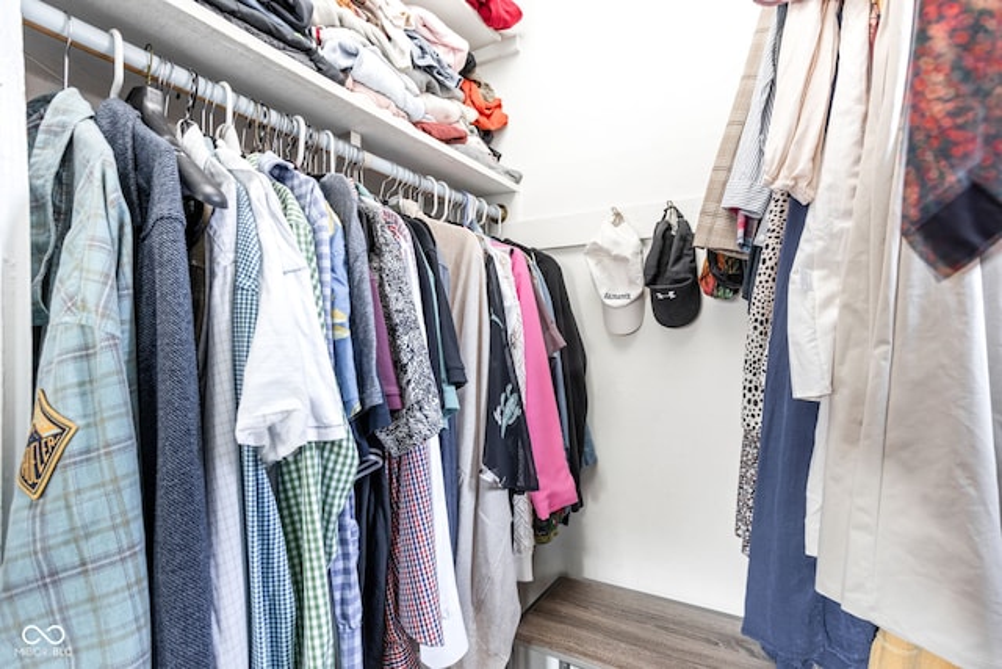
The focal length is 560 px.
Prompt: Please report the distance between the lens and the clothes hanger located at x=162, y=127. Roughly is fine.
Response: Around 92 cm.

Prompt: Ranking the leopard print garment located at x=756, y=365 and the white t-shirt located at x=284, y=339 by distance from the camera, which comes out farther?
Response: Probably the leopard print garment.

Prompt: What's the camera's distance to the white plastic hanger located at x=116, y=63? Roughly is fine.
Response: Estimated at 95 cm.

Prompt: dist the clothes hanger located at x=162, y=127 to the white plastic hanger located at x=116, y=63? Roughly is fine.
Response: approx 15 cm

